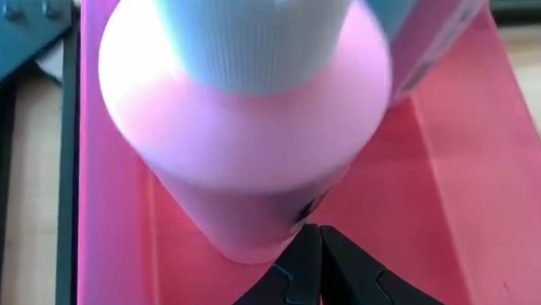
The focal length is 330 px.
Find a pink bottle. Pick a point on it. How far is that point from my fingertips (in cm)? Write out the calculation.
Where the fingertips would meet: at (318, 245), depth ~ 11.0 cm
Pink bottle: at (246, 81), depth ~ 5.5 cm
Ahead = object depth - fingertip depth = 5.5 - 11.0 = -5.5 cm
Right of the fingertips ~ -1.7 cm
Down from the fingertips ~ -3.7 cm
Total distance = sqrt(ahead**2 + right**2 + down**2) = sqrt((-5.5)**2 + (-1.7)**2 + (-3.7)**2) = 6.8 cm
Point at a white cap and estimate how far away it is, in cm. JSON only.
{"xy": [252, 45], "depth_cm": 4.7}
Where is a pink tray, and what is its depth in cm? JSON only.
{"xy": [446, 200], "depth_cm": 19.7}
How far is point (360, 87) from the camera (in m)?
0.07
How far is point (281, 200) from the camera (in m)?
0.07
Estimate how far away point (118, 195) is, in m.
0.14
